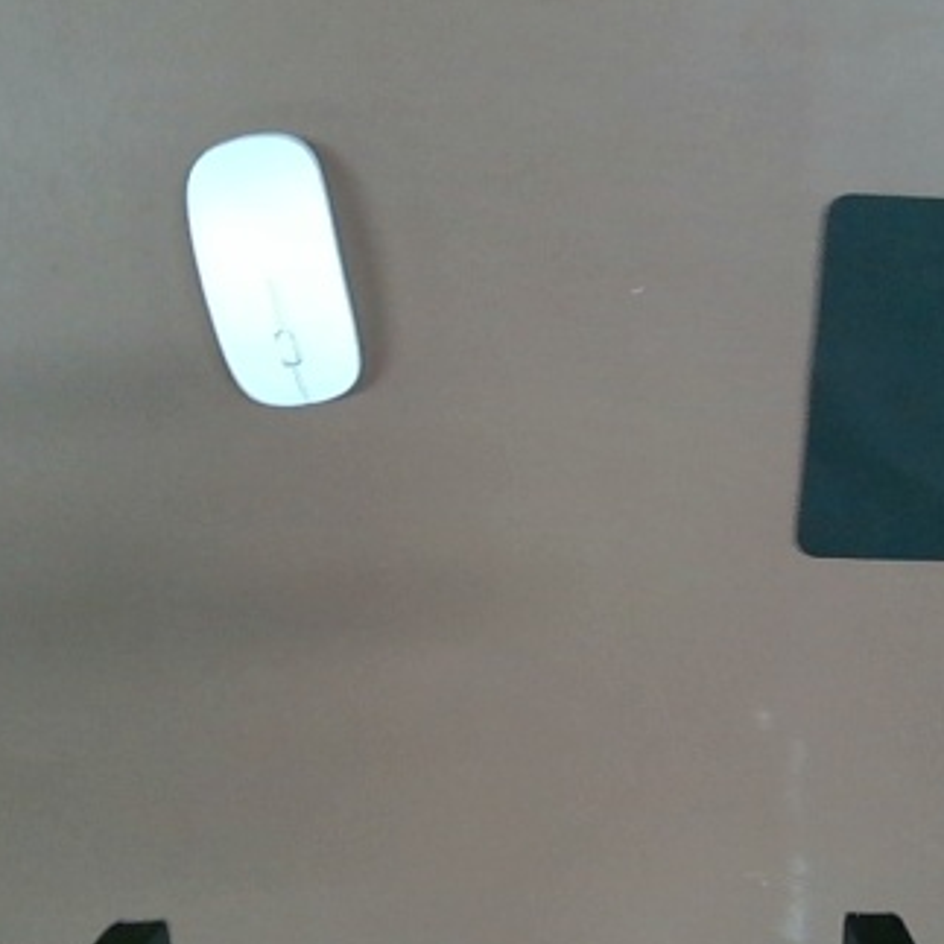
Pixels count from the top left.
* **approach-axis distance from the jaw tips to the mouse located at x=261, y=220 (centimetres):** 32
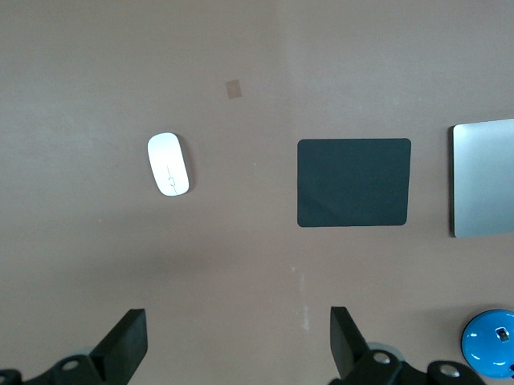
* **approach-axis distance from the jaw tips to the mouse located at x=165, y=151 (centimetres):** 40
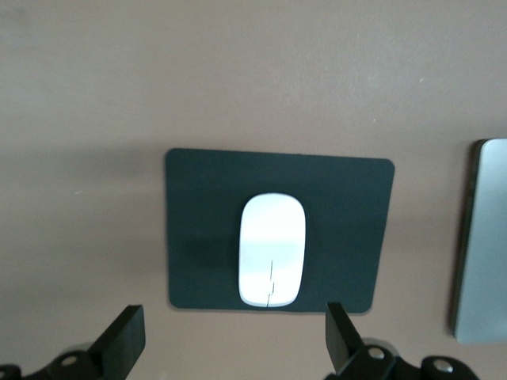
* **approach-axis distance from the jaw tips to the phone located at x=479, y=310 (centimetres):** 15
